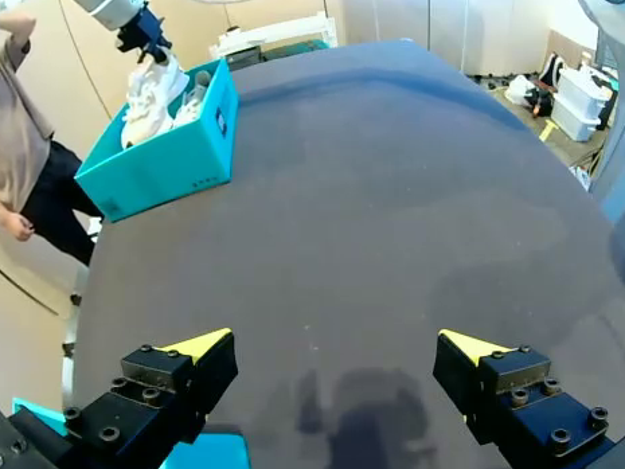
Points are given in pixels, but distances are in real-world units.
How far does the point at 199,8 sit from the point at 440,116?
7.657ft

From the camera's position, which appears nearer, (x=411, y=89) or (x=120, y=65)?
(x=411, y=89)

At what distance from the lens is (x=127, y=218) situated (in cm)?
50.8

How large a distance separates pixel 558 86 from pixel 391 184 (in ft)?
8.399

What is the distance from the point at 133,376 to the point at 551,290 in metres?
0.419

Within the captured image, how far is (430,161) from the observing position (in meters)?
0.444

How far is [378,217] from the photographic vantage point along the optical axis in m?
0.394

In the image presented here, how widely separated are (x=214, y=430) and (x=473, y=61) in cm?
281.4

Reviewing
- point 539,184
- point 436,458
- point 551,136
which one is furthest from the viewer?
point 551,136

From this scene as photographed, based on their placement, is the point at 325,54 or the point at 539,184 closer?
the point at 539,184

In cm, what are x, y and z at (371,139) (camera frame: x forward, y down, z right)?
(50.4, -17.9, 10.9)

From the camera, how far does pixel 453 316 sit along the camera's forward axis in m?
0.289

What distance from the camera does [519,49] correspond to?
67.54 inches

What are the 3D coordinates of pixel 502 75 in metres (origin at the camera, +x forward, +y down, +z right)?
(1.970, -1.537, 1.794)

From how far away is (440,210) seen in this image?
0.380 meters

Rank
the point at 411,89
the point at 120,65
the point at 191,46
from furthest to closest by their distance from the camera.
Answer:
the point at 191,46
the point at 120,65
the point at 411,89

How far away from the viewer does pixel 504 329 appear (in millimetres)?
262

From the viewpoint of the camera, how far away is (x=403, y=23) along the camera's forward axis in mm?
1705

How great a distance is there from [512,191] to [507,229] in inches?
3.35

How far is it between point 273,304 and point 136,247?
11.85 inches

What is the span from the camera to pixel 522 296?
0.279 m

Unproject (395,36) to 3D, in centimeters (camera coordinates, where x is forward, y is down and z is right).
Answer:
(181.6, -159.6, 63.8)
